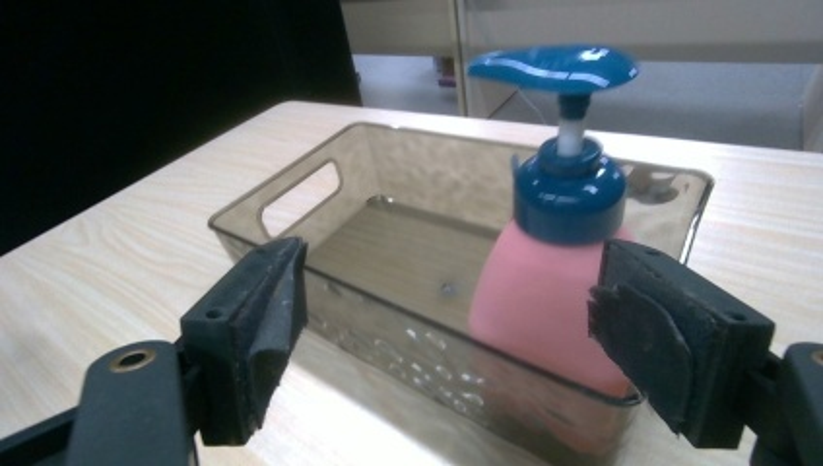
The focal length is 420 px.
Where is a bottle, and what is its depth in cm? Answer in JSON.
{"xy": [540, 268], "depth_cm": 14.7}
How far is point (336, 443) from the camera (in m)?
0.22
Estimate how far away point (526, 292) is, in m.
0.15
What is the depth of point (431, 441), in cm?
21.5
